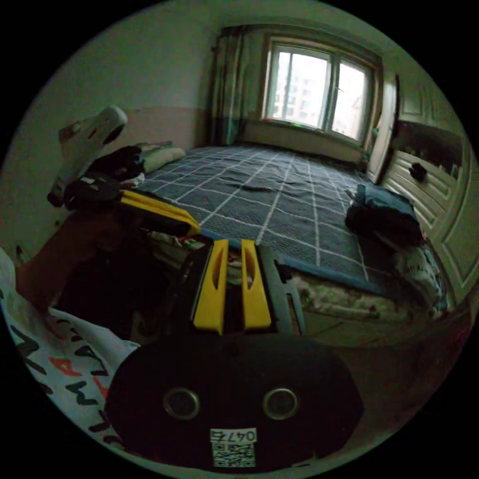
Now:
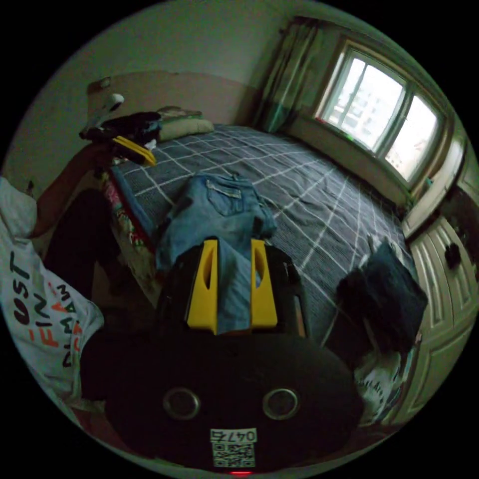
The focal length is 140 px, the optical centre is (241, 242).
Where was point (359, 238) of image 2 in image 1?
[340, 194]
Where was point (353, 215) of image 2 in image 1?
[327, 181]
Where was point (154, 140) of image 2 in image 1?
[142, 173]
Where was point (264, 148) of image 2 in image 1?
[235, 157]
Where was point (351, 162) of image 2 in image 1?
[305, 145]
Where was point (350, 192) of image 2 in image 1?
[315, 168]
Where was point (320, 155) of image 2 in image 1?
[278, 149]
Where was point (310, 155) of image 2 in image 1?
[271, 152]
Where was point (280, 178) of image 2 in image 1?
[263, 173]
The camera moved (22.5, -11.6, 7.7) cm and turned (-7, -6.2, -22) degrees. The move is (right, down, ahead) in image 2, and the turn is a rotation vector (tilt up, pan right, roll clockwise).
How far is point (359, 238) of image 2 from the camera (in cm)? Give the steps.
In image 1: (340, 194)
Lens distortion: too large to triangulate
Depth by eye: about 69.2 cm
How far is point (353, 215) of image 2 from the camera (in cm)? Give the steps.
In image 1: (327, 181)
Lens distortion: too large to triangulate
Depth by eye: about 83.7 cm
